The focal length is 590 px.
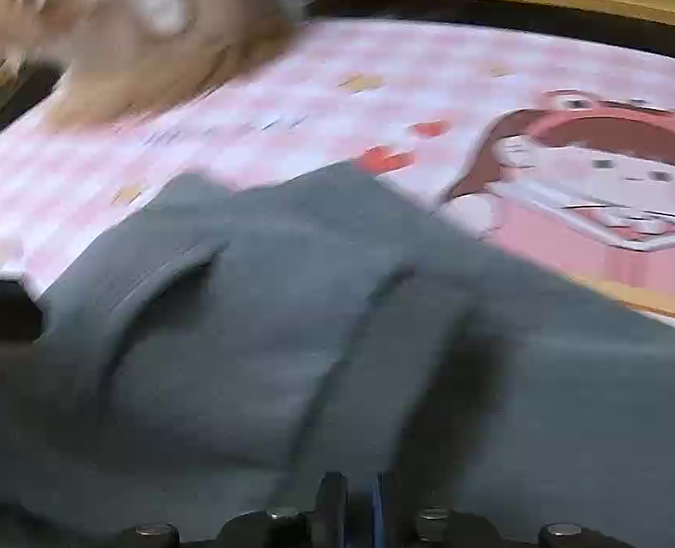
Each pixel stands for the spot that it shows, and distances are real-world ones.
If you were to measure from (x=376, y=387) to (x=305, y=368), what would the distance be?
2.4 cm

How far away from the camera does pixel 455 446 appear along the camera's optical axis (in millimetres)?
189

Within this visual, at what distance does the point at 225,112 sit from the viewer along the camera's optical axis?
1.518 feet

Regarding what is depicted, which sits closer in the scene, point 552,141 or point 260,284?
point 260,284

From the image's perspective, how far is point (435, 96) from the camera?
1.395 feet

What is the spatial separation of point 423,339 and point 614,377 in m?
0.070

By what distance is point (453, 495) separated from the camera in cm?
17.9

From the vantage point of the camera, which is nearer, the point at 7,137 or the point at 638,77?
the point at 638,77

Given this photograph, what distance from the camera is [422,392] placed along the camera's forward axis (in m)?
0.178

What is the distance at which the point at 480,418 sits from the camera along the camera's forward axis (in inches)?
7.63

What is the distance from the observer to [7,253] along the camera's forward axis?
0.370 meters

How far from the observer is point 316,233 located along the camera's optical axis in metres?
0.221

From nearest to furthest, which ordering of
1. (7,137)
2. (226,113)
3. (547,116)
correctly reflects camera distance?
1. (547,116)
2. (226,113)
3. (7,137)

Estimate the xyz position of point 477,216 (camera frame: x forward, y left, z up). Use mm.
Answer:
(313, -75, 32)

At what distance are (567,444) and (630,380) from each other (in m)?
0.033

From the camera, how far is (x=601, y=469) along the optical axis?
17.2 cm

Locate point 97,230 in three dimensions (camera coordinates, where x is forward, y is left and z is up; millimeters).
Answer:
(366, 157, 31)

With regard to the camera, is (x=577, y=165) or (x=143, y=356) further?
(x=577, y=165)

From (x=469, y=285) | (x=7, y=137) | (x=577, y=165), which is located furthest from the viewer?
(x=7, y=137)

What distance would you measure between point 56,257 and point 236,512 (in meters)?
0.259

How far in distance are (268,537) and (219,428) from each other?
95mm

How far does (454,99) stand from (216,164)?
0.177 m

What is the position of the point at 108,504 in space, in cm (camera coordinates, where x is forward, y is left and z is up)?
(16.5, 7.2, -7.0)
